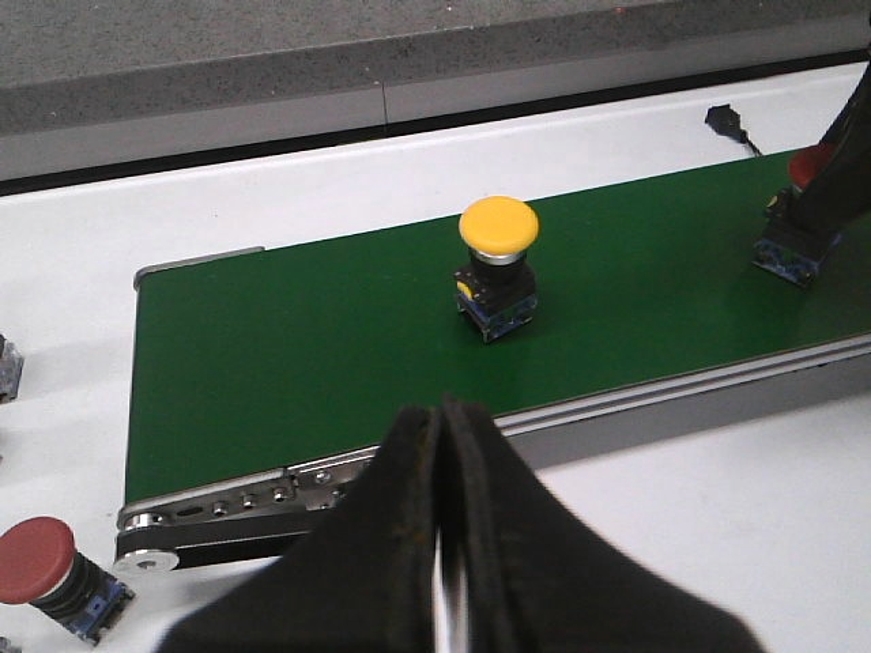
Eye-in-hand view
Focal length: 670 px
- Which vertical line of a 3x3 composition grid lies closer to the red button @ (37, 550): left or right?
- Left
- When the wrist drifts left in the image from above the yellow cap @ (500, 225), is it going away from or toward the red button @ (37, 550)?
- Toward
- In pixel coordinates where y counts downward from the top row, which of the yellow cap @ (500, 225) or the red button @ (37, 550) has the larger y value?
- The red button
